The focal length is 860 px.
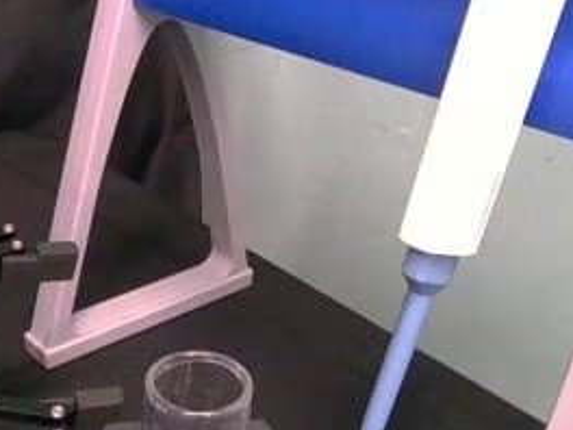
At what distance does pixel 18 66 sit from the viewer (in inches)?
30.23

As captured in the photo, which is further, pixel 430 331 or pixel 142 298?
pixel 430 331

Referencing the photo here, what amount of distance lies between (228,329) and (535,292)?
403mm

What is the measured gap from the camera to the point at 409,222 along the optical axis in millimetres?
304

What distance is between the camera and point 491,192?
300 millimetres

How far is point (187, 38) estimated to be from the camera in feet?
1.533

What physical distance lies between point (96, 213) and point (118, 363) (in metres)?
0.192

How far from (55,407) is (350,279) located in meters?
0.713

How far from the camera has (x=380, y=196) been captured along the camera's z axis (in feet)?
3.092

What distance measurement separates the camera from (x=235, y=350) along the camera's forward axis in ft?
1.717

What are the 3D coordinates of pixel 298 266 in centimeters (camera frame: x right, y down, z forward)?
(1.1, 6.1, 106.2)

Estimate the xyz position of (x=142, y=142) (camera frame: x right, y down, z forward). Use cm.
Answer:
(-15.9, -8.0, 92.9)

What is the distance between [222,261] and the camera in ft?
1.913

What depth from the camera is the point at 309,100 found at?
3.175 ft

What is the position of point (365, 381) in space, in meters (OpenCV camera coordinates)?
(0.043, 0.095, 0.516)

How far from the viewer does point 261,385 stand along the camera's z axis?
49.8 centimetres

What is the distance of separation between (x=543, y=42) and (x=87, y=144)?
9.67 inches

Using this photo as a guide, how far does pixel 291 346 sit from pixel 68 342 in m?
0.136

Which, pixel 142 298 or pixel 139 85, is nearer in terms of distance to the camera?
pixel 142 298

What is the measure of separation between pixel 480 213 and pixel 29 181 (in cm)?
48.8
